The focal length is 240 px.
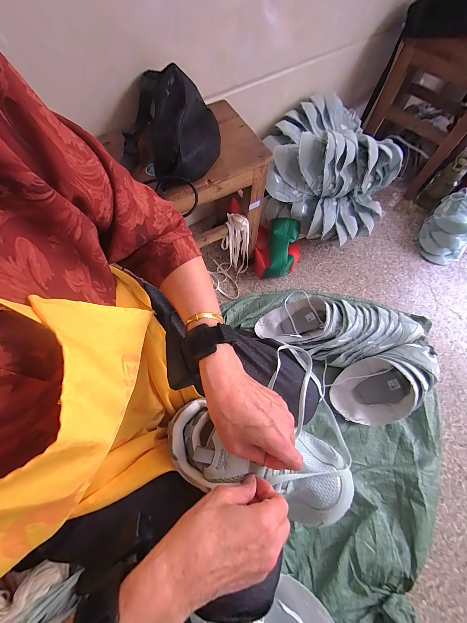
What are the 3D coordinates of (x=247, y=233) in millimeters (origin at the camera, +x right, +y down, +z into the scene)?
(41, -220, 686)

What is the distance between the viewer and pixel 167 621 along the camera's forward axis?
18.5 centimetres

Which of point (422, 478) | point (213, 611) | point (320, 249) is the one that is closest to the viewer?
point (213, 611)

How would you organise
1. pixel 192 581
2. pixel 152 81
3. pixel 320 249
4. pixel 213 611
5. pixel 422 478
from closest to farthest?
pixel 192 581
pixel 213 611
pixel 152 81
pixel 422 478
pixel 320 249

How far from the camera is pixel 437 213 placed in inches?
33.79

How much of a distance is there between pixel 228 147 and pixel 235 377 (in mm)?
478

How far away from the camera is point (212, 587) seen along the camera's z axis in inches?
7.73

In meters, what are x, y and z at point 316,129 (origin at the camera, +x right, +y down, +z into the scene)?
(0.256, -0.565, 0.758)

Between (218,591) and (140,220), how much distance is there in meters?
0.342

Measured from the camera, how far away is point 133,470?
0.308 m

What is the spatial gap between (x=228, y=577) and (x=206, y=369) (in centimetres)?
16.8

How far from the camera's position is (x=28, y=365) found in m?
0.186

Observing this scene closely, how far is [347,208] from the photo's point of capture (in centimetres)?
81.6

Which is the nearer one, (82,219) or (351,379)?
(82,219)

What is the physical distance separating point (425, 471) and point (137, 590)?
0.708m

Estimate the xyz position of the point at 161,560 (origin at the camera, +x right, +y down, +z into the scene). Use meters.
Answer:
(-0.057, 0.199, 0.195)

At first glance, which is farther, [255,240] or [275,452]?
[255,240]

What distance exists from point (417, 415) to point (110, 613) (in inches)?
30.62

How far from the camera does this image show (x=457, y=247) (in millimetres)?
814

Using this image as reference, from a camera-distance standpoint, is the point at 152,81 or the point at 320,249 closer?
the point at 152,81

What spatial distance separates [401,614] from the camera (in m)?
0.506

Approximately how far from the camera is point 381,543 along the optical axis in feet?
1.796

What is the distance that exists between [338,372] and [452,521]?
16.57 inches
